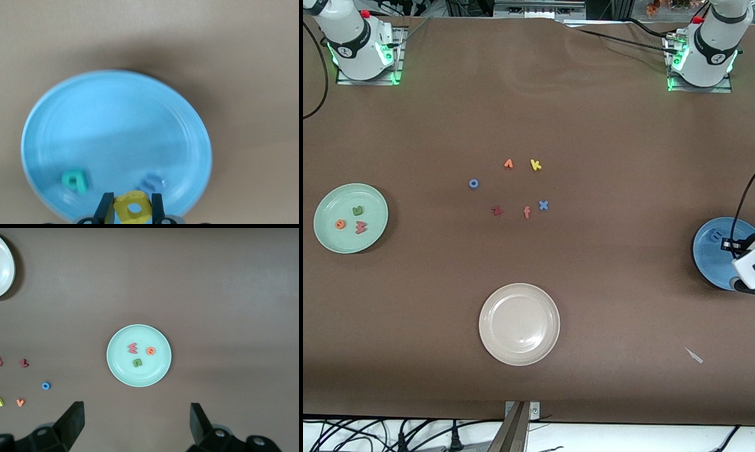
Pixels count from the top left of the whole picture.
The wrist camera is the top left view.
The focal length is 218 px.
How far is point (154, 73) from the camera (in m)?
0.210
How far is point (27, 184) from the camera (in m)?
0.262
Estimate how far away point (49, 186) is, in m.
0.243
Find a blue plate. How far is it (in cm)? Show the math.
Pixel: (115, 127)
Opposite edges: (20, 150), (208, 139)
Size in the image = sqrt((208 - 20)^2 + (150 - 139)^2) = 188 px
Actual size: about 18.7 cm
Depth = focal length * actual size / size in the image = 218 * 18.7 / 188 = 21.7 cm
